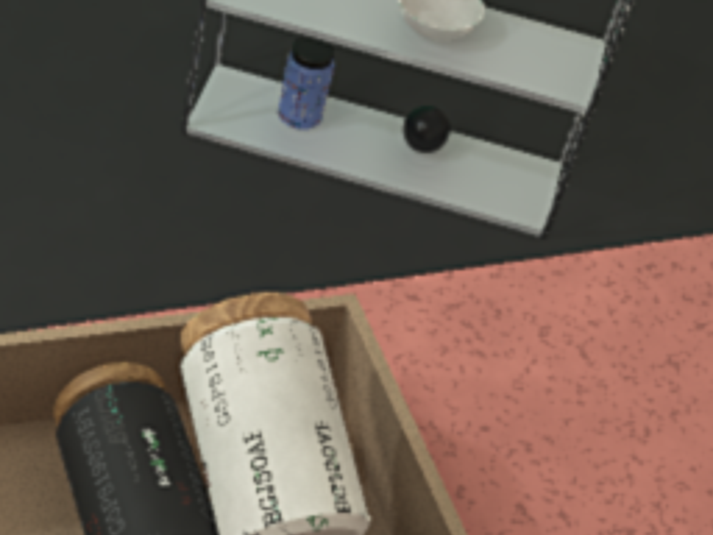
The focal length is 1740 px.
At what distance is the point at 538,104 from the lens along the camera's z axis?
2637 millimetres

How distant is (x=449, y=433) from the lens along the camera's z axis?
3.650ft

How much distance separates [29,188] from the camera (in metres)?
2.30

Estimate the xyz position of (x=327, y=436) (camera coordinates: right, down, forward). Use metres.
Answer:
(-0.015, 0.089, 0.924)

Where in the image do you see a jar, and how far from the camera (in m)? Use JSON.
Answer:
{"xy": [135, 480], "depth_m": 0.939}

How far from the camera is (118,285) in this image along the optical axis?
2.20 m

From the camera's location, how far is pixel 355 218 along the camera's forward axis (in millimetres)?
2378

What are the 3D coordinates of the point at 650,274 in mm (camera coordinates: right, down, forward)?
(207, 6, 1260)

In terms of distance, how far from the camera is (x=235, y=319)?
3.096 feet

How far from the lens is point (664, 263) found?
1271 millimetres

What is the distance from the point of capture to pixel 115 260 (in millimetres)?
2234
